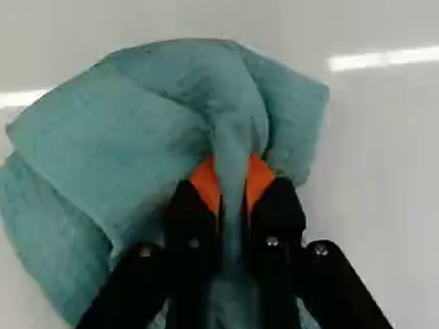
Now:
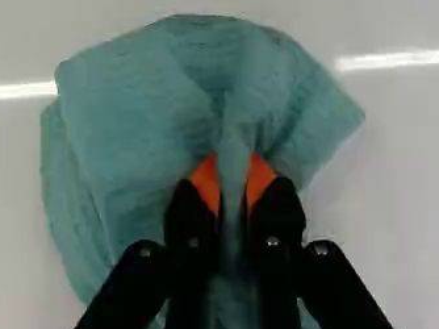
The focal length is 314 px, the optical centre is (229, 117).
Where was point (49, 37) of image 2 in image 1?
[23, 57]
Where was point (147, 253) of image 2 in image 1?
on the gripper
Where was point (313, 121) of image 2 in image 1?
[298, 131]
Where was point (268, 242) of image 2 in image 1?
on the gripper
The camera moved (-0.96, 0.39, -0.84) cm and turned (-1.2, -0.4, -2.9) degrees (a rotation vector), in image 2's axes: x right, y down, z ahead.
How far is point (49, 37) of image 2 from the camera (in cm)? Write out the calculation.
Same point in image 1: (23, 57)
Lens distortion: small
With the camera's turn undone = (23, 57) rotated by (1.2, 0.4, 2.9) degrees = (29, 40)
Parallax in x = 29 - 49 = -20 px
Pixels from centre = 29 - 229 = -200 px
Depth = (focal length * move right - pixels from centre * move ahead) / parallax = (314 * (-0.96) - (-200) * (-0.84)) / (-20) = (-301.44 - 168) / (-20) = -469.44 / (-20) = 23.5 cm
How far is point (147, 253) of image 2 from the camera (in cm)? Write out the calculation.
Same point in image 1: it moves with the camera, so can't triangulate
Depth by eye: about 12.3 cm
